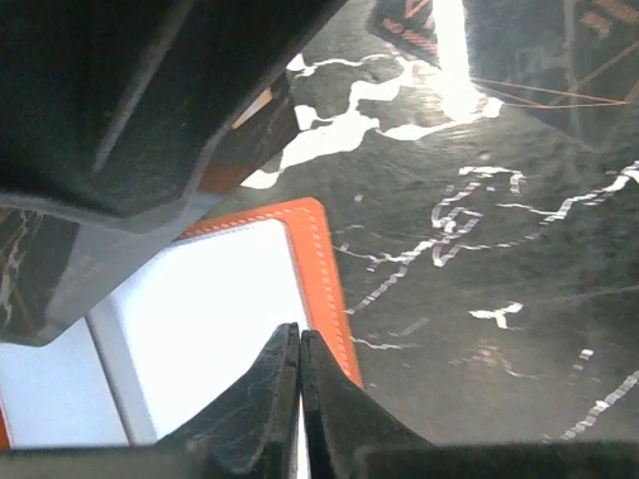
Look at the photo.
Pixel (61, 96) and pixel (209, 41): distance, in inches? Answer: ~0.9 inches
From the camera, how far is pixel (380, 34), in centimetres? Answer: Roughly 16.6 centimetres.
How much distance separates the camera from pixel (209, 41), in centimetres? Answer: It's 7.5 centimetres away.
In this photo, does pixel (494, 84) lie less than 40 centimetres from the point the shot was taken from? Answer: Yep
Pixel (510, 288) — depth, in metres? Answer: Around 0.186 metres.
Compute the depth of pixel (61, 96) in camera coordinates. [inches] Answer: Close to 2.5 inches.
